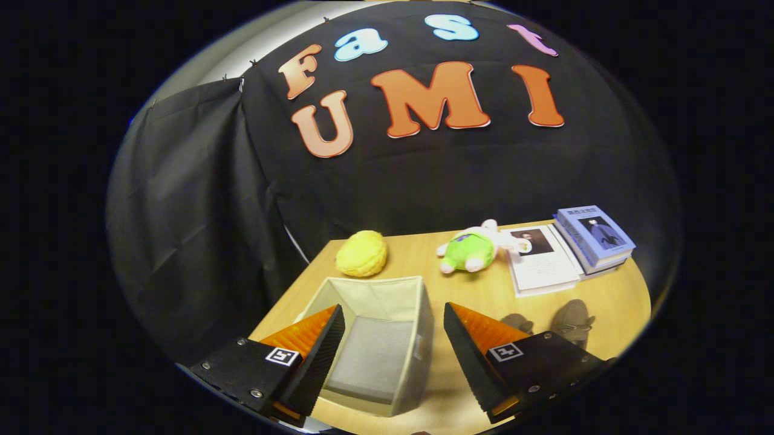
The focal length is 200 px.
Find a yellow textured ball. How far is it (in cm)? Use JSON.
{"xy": [361, 255], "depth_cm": 54.1}
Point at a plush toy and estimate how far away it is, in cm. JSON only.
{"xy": [468, 252], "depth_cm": 41.7}
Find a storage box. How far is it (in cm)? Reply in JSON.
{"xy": [393, 349], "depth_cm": 32.4}
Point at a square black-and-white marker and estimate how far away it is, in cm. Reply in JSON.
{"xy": [283, 357], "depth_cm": 6.4}
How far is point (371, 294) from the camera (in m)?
0.349
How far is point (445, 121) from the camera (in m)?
0.566
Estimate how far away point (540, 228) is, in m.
0.494
